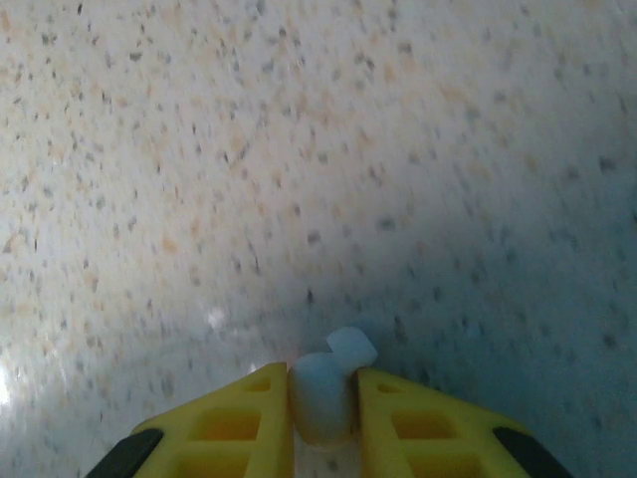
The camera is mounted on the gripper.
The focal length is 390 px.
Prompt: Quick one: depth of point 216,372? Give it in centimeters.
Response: 10.5 centimeters

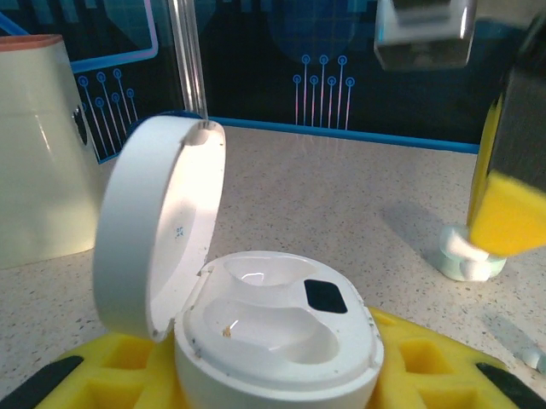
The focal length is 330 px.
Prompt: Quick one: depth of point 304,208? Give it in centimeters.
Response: 41.6 centimeters

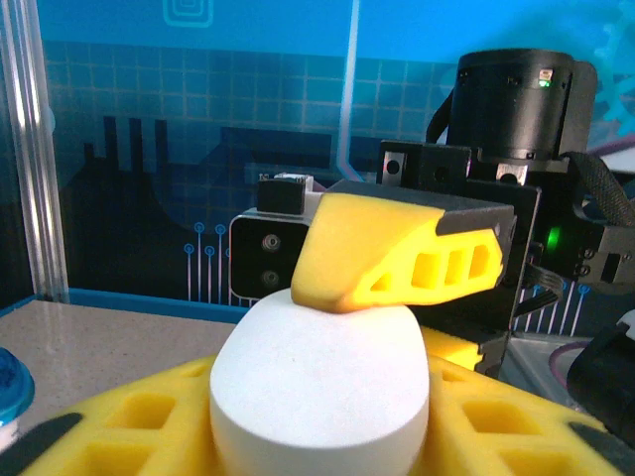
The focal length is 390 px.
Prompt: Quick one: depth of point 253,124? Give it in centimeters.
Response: 59.6 centimeters

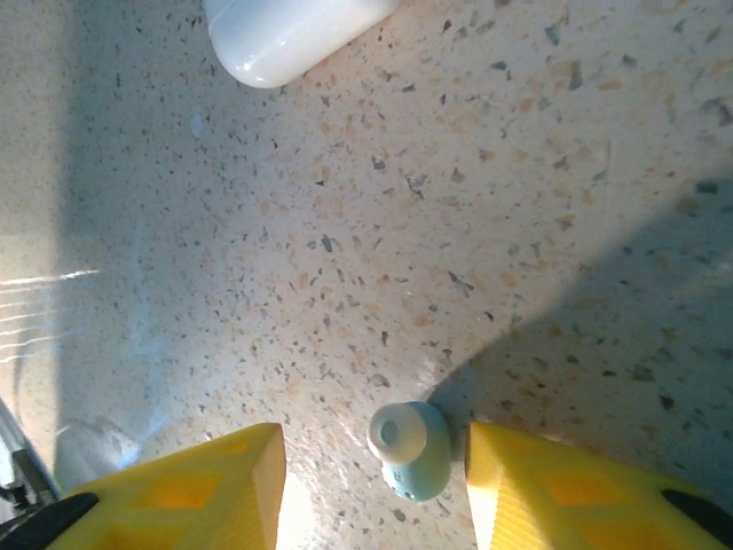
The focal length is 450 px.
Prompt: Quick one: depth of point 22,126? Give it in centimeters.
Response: 28.2 centimeters

